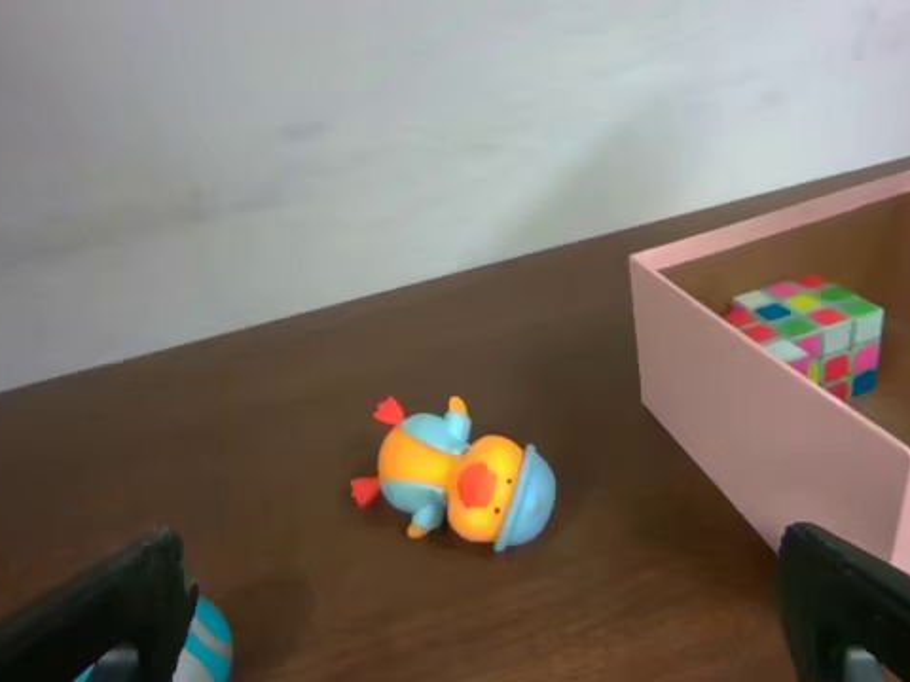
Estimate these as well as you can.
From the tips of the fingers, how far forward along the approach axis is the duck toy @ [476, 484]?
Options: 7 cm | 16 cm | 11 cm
16 cm
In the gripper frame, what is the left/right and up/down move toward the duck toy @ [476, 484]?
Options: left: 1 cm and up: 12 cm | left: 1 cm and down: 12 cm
left: 1 cm and down: 12 cm
